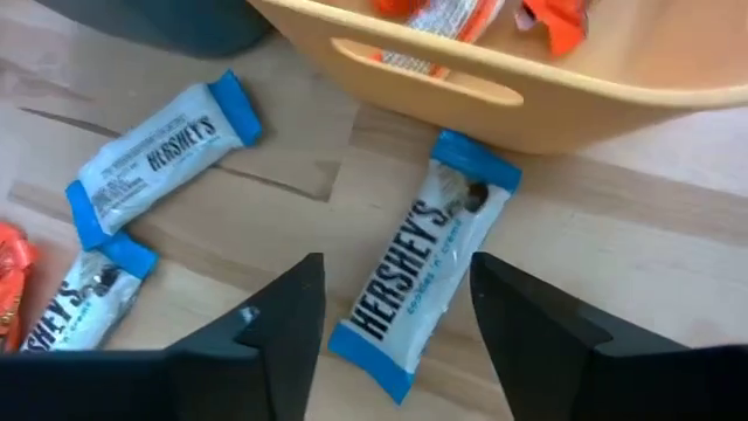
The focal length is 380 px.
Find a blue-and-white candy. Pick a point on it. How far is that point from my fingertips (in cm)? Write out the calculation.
Where the fingertips would meet: at (408, 273), depth ~ 10.9 cm
Blue-and-white candy: at (422, 275), depth ~ 13.8 cm
Forward = object depth - fingertip depth = 13.8 - 10.9 = 2.9 cm
Right of the fingertips ~ 0.8 cm
Down from the fingertips ~ 0.6 cm
Straight-line distance = sqrt(forward**2 + right**2 + down**2) = sqrt(2.9**2 + 0.8**2 + 0.6**2) = 3.1 cm
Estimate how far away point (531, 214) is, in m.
0.14
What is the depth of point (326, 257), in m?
0.15
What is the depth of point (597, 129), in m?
0.09
